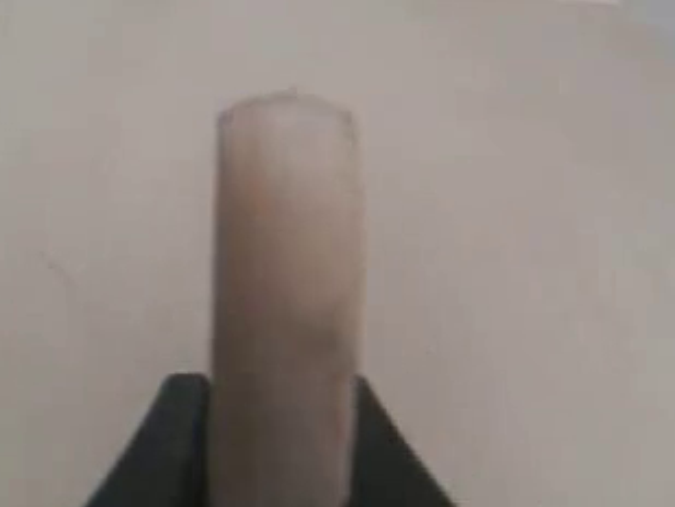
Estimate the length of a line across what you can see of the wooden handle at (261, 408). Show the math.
Actual size ≈ 1.1 cm
Opposite edges: (211, 407), (353, 412)
Apparent size = √((353 − 211)² + (412 − 407)²) = 142 px
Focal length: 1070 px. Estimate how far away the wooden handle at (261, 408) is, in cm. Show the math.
Distance from the camera = focal length × actual size / apparent size = 1070 × 1.1 / 142 = 8.3 cm
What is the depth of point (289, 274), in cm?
7.9
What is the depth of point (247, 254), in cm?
7.9
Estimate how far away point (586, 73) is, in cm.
63.2
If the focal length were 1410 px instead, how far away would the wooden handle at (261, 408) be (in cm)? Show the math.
Distance from the camera = focal length × actual size / apparent size = 1410 × 1.1 / 142 = 10.9 cm
